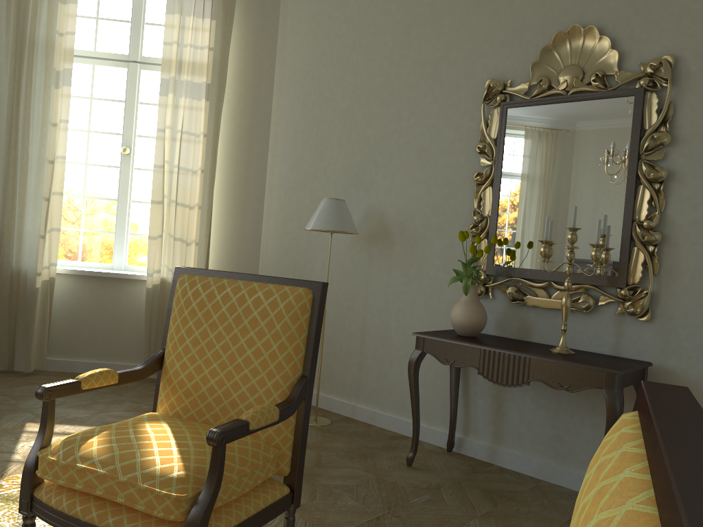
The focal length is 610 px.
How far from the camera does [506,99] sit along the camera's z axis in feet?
12.1

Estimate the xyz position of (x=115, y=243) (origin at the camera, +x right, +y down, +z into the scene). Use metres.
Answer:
(-2.08, -0.18, 5.38)

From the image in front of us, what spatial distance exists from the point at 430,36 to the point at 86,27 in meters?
3.15

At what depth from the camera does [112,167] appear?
212 inches

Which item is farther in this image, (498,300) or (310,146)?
(310,146)

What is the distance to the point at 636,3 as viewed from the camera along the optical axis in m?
3.24

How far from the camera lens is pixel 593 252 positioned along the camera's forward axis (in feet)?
9.73

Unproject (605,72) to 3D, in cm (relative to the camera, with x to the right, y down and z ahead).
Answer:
(138, -104, 330)

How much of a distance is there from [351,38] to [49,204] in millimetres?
2684

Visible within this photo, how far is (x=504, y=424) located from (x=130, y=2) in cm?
466

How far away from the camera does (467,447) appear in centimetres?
378

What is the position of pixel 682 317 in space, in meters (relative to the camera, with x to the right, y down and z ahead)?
(1.65, 0.27, 3.04)

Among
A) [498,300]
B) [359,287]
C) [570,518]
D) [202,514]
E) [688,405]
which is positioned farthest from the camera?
[359,287]

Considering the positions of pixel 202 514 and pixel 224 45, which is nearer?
pixel 202 514

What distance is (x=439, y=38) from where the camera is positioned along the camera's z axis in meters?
4.06

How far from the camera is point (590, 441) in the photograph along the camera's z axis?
331 centimetres

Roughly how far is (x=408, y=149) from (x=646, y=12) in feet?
5.28

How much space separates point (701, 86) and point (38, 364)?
4.92 meters

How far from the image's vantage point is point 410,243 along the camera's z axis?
4150 millimetres

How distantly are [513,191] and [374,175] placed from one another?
3.69ft

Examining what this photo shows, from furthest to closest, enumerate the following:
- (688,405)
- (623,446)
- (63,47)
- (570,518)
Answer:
(63,47), (570,518), (688,405), (623,446)

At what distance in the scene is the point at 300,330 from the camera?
2087 mm

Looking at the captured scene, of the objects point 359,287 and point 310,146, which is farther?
point 310,146
